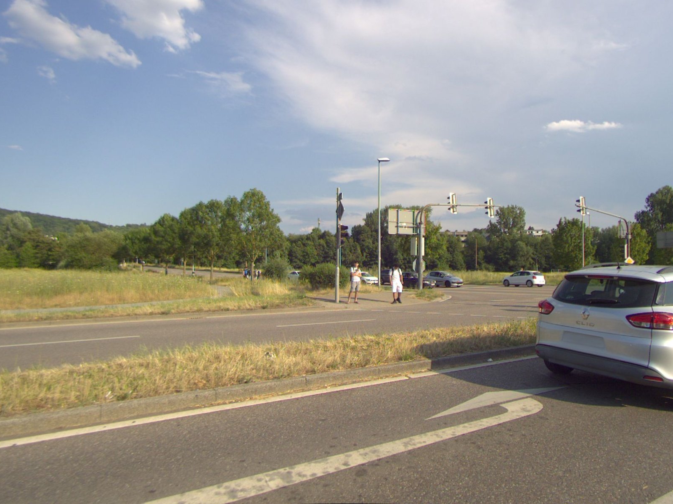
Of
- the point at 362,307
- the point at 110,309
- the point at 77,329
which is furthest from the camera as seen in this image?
the point at 362,307

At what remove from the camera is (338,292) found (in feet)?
61.8

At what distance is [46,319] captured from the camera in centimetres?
1103

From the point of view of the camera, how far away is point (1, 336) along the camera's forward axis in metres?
8.58

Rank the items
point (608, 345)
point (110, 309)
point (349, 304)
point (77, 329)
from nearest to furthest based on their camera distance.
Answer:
point (608, 345) → point (77, 329) → point (110, 309) → point (349, 304)

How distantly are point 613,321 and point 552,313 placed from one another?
60cm

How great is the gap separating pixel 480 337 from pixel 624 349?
301 centimetres

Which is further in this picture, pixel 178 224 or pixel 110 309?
pixel 178 224

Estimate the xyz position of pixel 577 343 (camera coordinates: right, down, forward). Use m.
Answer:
(2.56, 0.93, 4.30)

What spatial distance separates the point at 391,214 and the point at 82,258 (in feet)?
224

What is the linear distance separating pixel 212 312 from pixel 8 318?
4990mm

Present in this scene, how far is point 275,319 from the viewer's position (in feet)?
35.6

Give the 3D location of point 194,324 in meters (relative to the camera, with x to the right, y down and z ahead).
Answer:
(-3.51, 1.72, 10.37)

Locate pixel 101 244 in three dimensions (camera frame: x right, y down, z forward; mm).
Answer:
(-42117, -1262, 75991)

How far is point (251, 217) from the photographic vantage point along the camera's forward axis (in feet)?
129

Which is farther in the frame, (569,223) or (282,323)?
(569,223)

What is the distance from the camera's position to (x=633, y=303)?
12.9 feet

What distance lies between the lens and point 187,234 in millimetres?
45779

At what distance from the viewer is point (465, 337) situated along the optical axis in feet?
21.7

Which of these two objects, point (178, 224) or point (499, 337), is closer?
point (499, 337)

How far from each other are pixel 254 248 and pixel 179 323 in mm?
27684

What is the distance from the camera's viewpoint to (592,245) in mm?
56588

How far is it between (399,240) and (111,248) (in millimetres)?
56731
